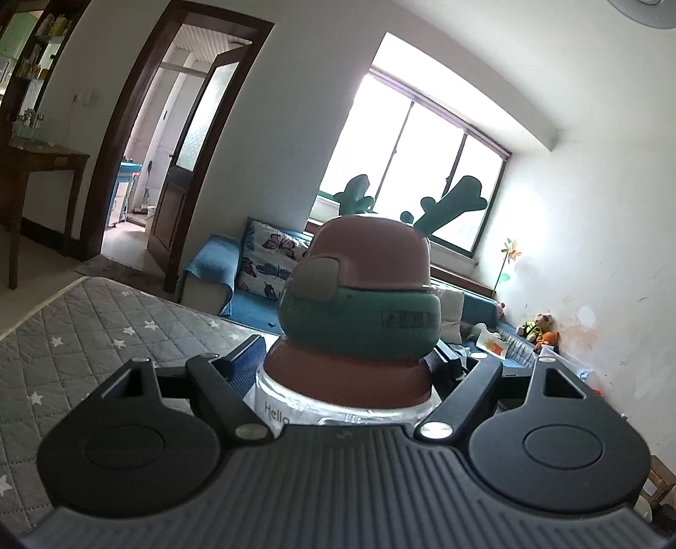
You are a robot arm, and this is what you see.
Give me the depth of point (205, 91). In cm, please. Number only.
221.8
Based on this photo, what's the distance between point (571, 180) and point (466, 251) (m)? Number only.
1.352
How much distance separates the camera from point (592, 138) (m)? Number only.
1.945
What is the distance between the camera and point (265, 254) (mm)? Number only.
1764
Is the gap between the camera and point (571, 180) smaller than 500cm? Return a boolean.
true
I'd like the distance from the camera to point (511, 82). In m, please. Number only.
2.127
